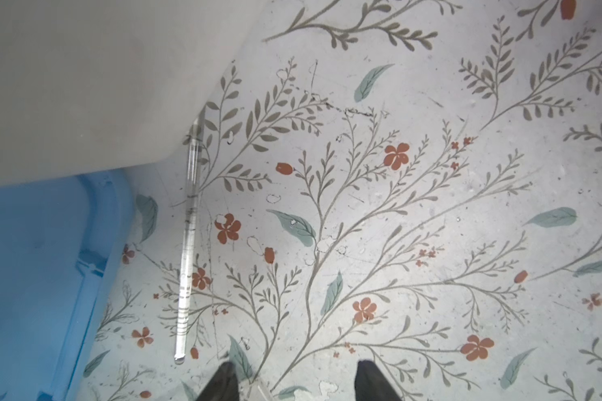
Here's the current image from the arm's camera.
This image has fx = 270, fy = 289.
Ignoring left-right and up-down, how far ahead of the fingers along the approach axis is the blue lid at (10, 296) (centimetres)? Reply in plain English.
The blue lid at (10, 296) is 7.7 cm ahead.
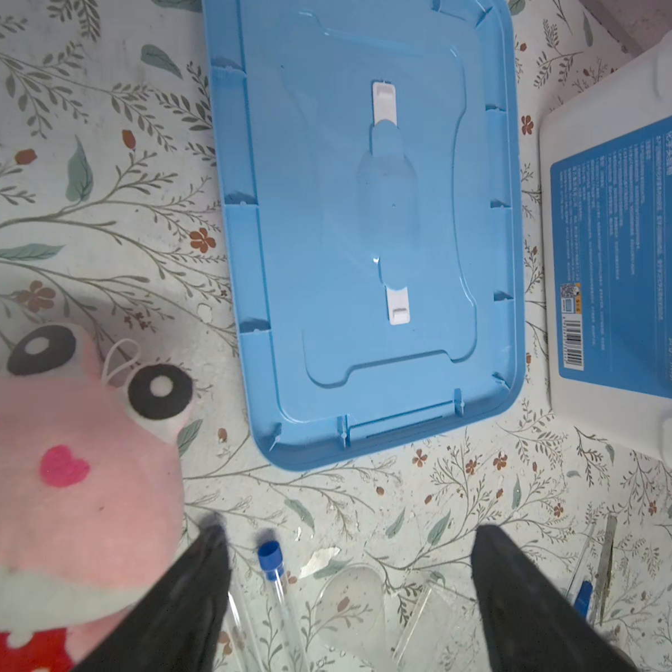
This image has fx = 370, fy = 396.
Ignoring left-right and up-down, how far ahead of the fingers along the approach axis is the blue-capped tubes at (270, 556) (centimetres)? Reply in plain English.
The blue-capped tubes at (270, 556) are 10.2 cm ahead.
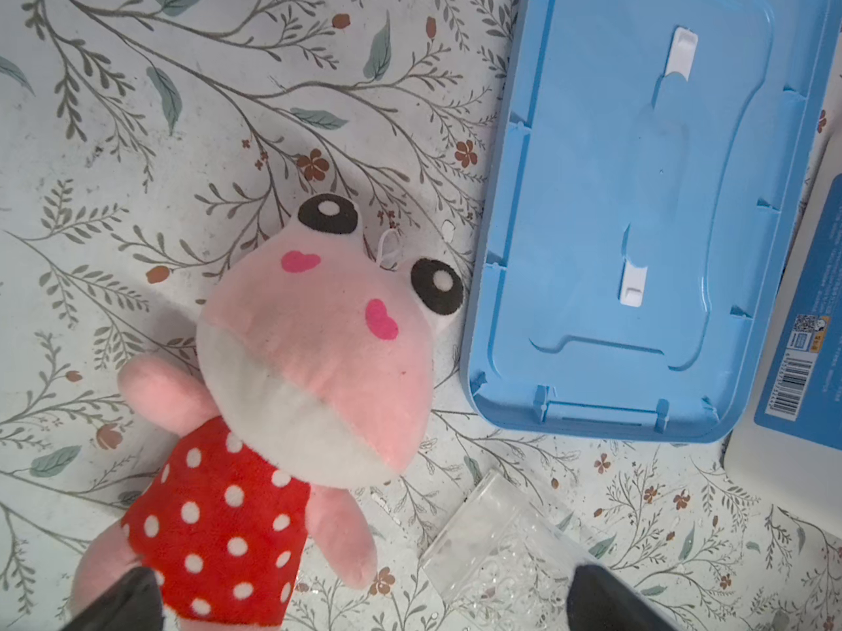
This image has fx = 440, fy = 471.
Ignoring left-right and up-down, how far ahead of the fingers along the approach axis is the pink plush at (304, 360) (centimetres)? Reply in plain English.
The pink plush at (304, 360) is 7.8 cm ahead.
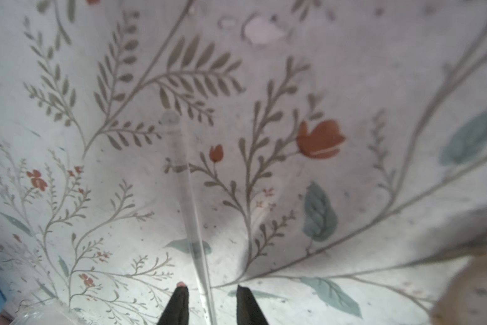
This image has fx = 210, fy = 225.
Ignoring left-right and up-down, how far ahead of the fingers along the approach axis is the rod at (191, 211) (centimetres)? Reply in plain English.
The rod at (191, 211) is 1.5 cm ahead.
